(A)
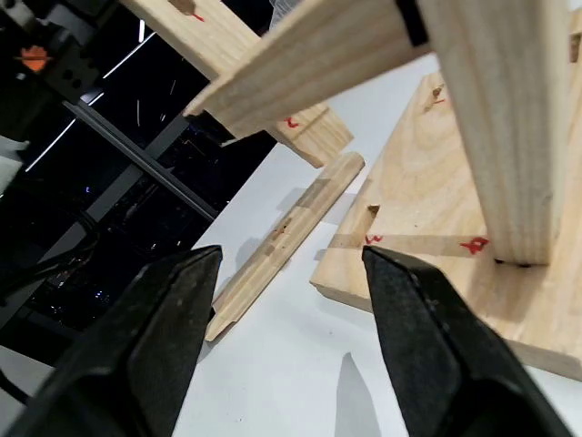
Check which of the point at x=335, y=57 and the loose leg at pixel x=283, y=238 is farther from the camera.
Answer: the loose leg at pixel x=283, y=238
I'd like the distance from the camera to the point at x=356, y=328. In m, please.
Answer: 0.176 metres
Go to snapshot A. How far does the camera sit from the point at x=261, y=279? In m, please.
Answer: 0.268 metres
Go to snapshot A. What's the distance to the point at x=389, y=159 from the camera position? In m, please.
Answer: 0.226 metres
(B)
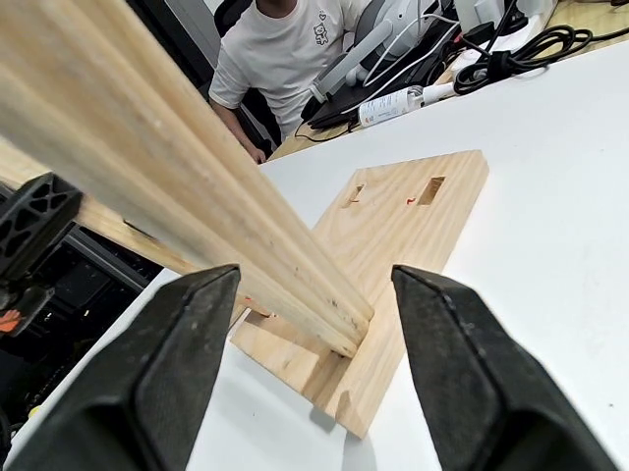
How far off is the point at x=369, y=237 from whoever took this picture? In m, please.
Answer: 0.250 metres
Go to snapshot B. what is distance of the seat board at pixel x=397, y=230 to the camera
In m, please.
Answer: 0.237 metres
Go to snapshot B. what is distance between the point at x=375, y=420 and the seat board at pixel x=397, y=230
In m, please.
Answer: 0.135 metres
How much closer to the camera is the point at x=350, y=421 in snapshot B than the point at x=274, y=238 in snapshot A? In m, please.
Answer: 0.119 metres
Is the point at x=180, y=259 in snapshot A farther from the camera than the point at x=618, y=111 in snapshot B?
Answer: no
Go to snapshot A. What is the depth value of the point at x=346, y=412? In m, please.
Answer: 0.148 metres
